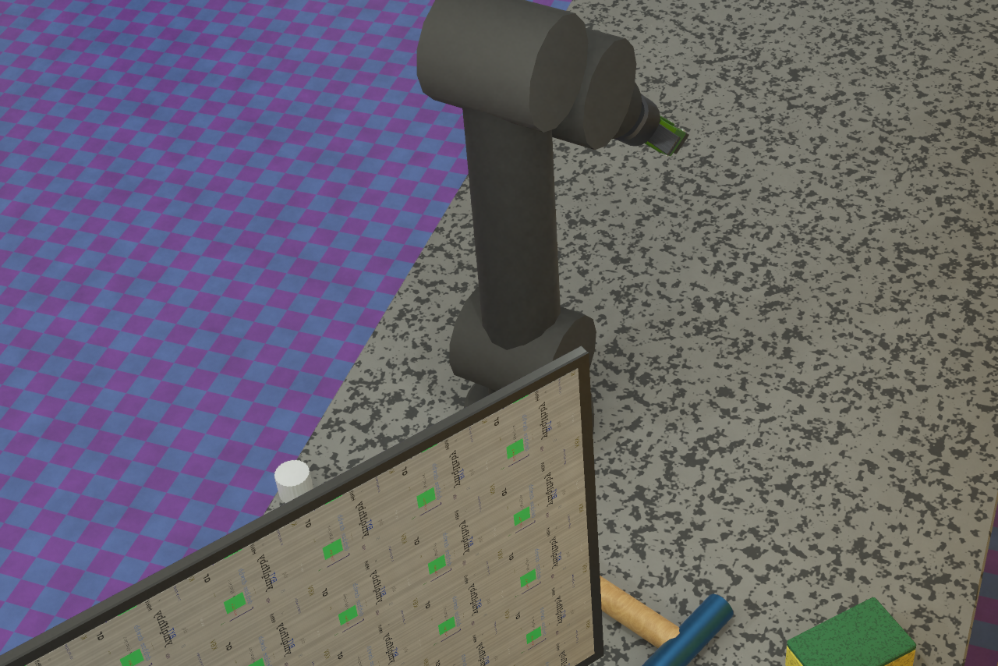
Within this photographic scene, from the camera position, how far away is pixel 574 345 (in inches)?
59.15

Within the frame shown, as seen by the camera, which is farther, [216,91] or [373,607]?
[216,91]

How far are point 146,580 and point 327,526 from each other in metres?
0.113

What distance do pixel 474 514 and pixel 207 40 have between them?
251.0cm

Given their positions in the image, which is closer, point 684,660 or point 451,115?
point 684,660

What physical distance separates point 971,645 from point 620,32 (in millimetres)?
939

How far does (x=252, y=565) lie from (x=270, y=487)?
1544mm

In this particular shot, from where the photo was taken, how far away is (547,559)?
1128mm

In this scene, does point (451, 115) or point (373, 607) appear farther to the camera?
point (451, 115)

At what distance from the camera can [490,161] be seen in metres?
1.346

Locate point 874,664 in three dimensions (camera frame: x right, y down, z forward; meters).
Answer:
(0.309, 0.273, 1.343)

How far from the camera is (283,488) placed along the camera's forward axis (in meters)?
1.546

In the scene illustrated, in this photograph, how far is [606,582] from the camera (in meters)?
1.438

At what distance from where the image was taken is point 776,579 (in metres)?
1.455

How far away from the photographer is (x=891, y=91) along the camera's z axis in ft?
6.432

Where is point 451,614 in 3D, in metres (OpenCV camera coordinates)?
(-0.032, 0.190, 1.099)

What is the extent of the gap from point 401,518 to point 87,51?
2.600m

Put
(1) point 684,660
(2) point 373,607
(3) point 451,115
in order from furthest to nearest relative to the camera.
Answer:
(3) point 451,115 > (1) point 684,660 > (2) point 373,607

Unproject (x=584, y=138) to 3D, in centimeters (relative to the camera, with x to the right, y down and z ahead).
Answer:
(7.1, -16.3, 136.6)

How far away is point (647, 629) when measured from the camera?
140.1 cm

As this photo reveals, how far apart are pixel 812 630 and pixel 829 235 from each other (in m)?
0.551

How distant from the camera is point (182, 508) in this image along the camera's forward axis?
2.463 meters

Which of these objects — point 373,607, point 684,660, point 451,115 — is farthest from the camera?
point 451,115
